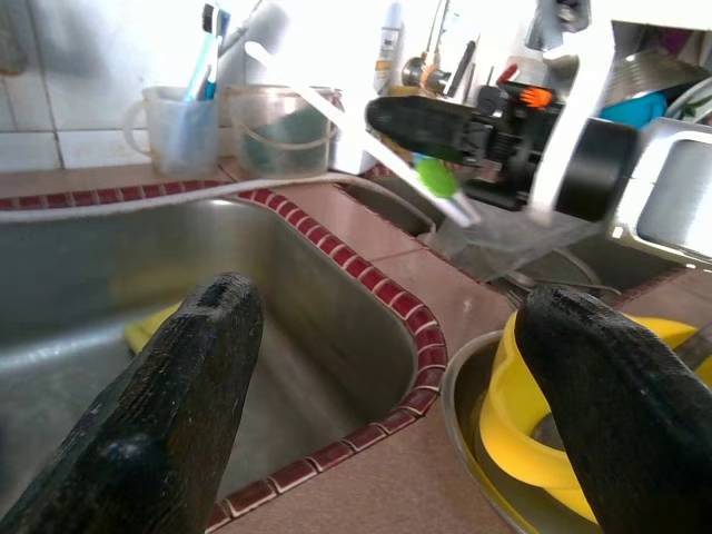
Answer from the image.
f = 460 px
Between the surface at (411, 268) and the surface at (228, 230), the greater distance from the camera belongs to the surface at (228, 230).
The distance of the surface at (261, 411) from the surface at (228, 230) is about 7.2 in.
The actual distance between the surface at (411, 268) and the surface at (327, 448) is close to 7.4 in.
Comparing the surface at (213, 392) and the surface at (327, 448), the more distant object is the surface at (327, 448).
From the camera's viewpoint, the closer of the surface at (149, 165) and the surface at (31, 463) is the surface at (31, 463).
